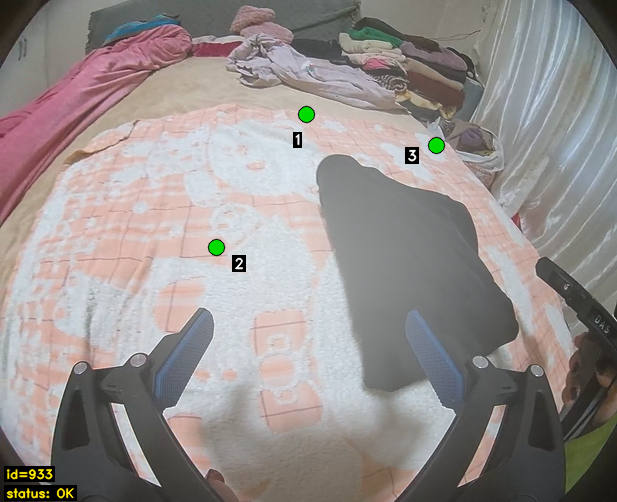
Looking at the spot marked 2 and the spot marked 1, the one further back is the spot marked 1.
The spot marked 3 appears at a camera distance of 56.9 cm.
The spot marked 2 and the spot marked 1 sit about 41.8 cm from each other.
